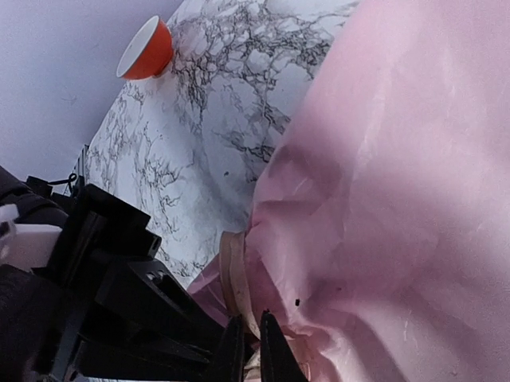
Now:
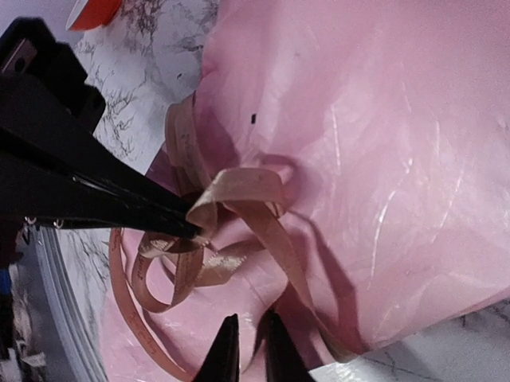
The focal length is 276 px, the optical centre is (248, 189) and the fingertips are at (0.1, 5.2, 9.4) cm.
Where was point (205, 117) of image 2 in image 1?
[254, 265]
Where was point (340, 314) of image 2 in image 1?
out of view
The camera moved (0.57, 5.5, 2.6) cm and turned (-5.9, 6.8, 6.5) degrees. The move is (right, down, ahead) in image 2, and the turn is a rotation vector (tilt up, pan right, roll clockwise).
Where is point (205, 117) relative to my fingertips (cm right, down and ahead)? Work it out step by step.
Same point in image 1: (254, 265)
Lens distortion: small
With the camera's turn undone = (254, 265) rotated by (5.9, -6.8, -6.5) degrees = (228, 236)
Shift in y = 236 − 117 = 119 px
Pixels from centre = 236 − 189 = 47 px
Depth = (focal length × move down − pixels from centre × move ahead) / shift = (276 × 5.5 − 47 × 2.6) / 119 = (1518 − 122.2) / 119 = 1395.8 / 119 = 11.7 cm
Right of the camera = (x − centre x) × depth / focal length = (205 − 248) × 11.7 / 276 = -1.8 cm
Down from the camera = (y − centre y) × depth / focal length = (117 − 189) × 11.7 / 276 = -3.1 cm
Offset = (right, down, depth) − fingertips = (-1.8, -3.1, 11.7) − (0.1, 5.2, 9.4) = (-1.9, -8.3, 2.3) cm
Between the fingers? no
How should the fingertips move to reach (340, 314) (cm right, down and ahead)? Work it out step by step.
Same point in image 1: out of view, so can't triangulate
Depth by eye ≈ 7.8 cm
Right of the camera ≈ 2.9 cm
Down from the camera ≈ 4.0 cm
Offset = (right, down, depth) − fingertips = (2.9, 4.0, 7.8) − (0.1, 5.2, 9.4) = (2.8, -1.2, -1.6) cm
Between the fingers? maybe
